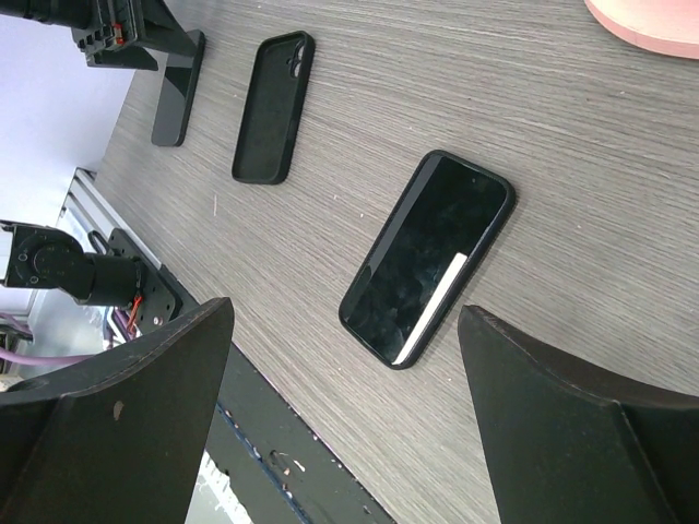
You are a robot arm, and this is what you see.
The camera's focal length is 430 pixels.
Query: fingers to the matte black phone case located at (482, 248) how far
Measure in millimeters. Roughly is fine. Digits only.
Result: 156
